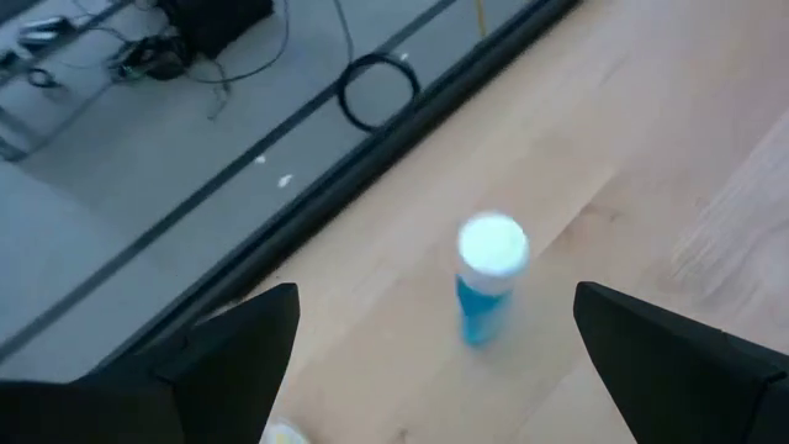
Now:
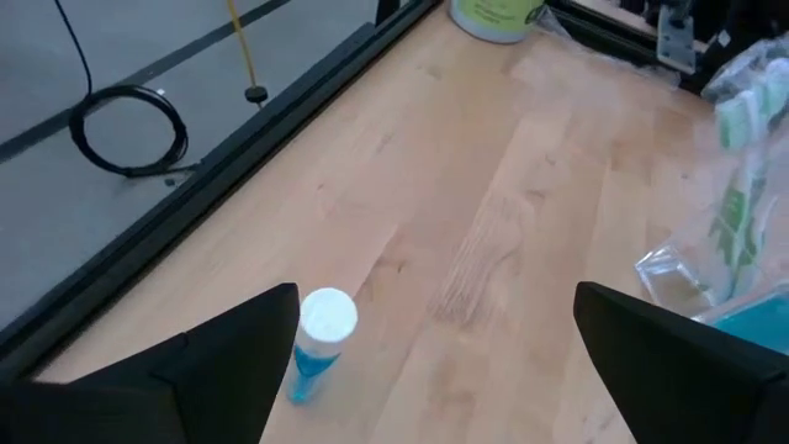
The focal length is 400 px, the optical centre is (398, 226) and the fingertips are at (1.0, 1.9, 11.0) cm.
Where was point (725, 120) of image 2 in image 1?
out of view
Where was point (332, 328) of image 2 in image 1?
[493, 258]
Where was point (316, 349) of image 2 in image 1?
[480, 284]
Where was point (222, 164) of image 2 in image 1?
[429, 96]
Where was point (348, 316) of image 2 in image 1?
[511, 246]
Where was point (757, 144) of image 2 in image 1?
out of view
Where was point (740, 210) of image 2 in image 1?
out of view
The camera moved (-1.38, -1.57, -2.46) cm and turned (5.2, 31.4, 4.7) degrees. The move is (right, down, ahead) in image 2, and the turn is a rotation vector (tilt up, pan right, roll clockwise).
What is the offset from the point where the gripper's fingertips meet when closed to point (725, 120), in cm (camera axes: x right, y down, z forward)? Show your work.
Match in image 1: out of view, so can't triangulate
Depth ≈ 20.4 cm
Right of the camera ≈ 16.9 cm
Down from the camera ≈ -5.5 cm
Offset = (right, down, depth) − fingertips = (16.9, -5.5, 20.4) − (1.0, 1.9, 11.0) = (15.9, -7.4, 9.4) cm
Would closing now pinch that exact spot? no
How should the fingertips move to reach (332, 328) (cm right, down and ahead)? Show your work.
Match in image 1: (493, 258)
Lens distortion: small
Corrected for the turn = (493, 258) rotated by (-5.2, -31.4, -4.7) degrees = (272, 298)
Disparity in x = 272 − 332 = -60 px
Pixels from centre = 272 − 398 = -126 px
Depth = (focal length × move right − pixels from centre × move ahead) / disparity = (400 × (-1.38) − (-126) × (-2.46)) / (-60) = (-552 − 309.96) / (-60) = -861.96 / (-60) = 14.4 cm
Right of the camera = (x − centre x) × depth / focal length = (332 − 398) × 14.4 / 400 = -2.4 cm
Down from the camera = (y − centre y) × depth / focal length = (328 − 226) × 14.4 / 400 = 3.7 cm
Offset = (right, down, depth) − fingertips = (-2.4, 3.7, 14.4) − (1.0, 1.9, 11.0) = (-3.4, 1.8, 3.4) cm
Would closing now pinch that exact spot? no
